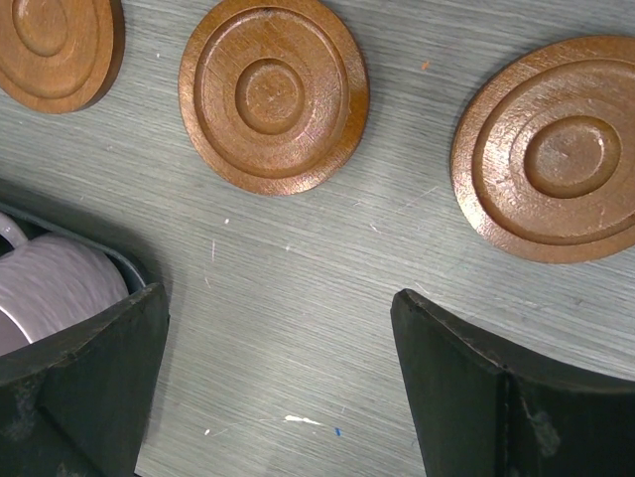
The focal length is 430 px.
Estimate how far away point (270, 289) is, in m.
0.293
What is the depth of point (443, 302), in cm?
26.3
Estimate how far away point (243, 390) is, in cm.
33.5
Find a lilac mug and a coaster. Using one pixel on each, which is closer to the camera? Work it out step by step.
Lilac mug: at (52, 283), depth ≈ 27.3 cm
Coaster: at (582, 143), depth ≈ 20.5 cm
Depths: 20.5 < 27.3
Closer to the camera: coaster
